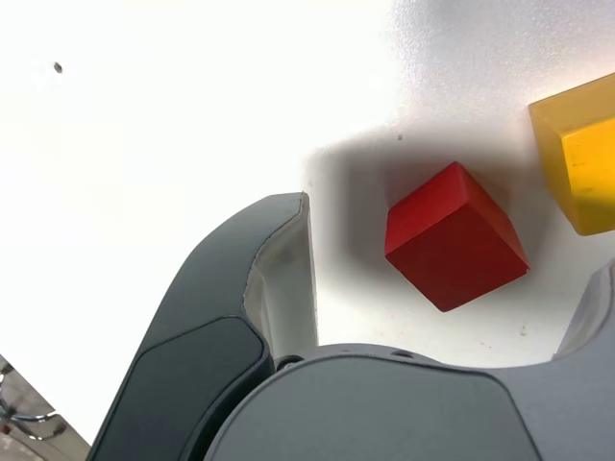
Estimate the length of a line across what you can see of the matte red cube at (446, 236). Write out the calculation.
Real span ≈ 5.3 cm
Edges: (414, 192), (487, 292)
Span in the image = √((487 − 414)² + (292 − 192)²) = 124 px
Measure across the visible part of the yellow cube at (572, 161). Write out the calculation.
Real span ≈ 5.0 cm
Edges: (572, 89), (572, 224)
Span in the image = 224 − 89 = 135 px
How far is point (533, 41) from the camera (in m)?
0.137
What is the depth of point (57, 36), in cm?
17.9
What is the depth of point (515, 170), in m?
0.162
